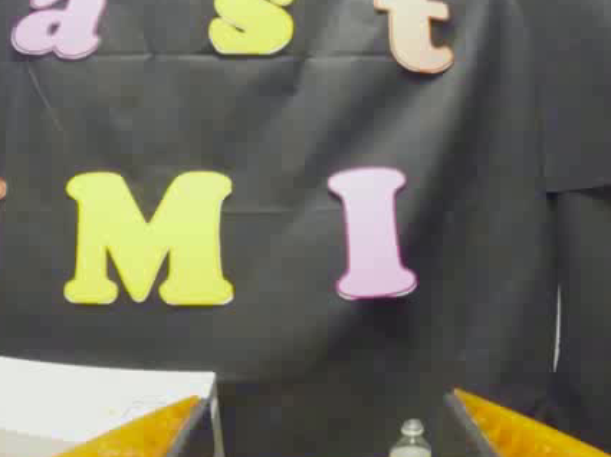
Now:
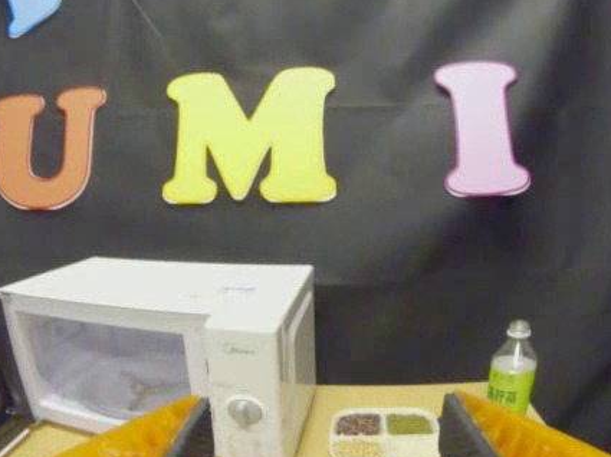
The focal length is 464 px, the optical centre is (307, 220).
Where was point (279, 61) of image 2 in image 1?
[178, 162]
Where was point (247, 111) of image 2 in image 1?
[146, 213]
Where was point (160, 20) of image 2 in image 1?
[62, 110]
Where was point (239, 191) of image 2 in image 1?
[139, 293]
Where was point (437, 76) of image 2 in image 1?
[330, 183]
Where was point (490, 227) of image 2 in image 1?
[380, 325]
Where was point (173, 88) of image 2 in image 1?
[72, 185]
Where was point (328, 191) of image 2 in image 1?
[225, 295]
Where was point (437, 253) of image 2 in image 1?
[330, 351]
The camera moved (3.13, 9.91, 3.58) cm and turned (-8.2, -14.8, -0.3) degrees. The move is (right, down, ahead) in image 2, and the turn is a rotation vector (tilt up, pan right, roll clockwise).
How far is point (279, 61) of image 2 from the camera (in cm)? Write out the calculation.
In image 1: (178, 162)
Lens distortion: too large to triangulate
Estimated depth ≈ 90.0 cm
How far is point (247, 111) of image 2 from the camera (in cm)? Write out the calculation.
In image 1: (146, 213)
Lens distortion: too large to triangulate
Estimated depth ≈ 91.3 cm
